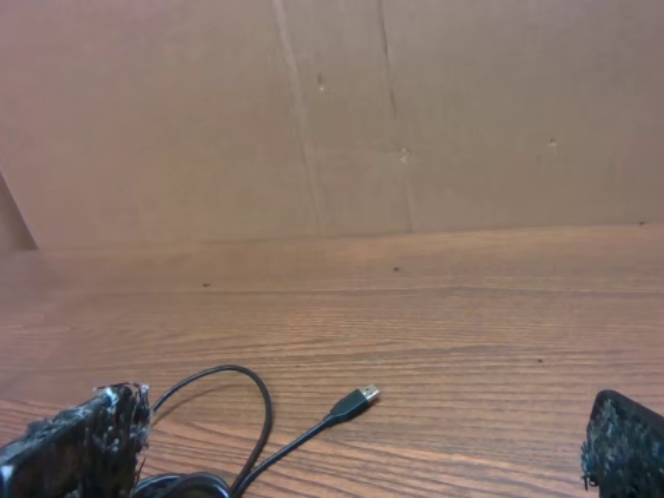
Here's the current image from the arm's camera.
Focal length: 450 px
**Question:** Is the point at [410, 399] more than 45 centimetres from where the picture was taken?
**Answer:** nope

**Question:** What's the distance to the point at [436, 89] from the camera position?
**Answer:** 55.9 centimetres

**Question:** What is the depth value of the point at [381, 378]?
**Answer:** 38.8 centimetres

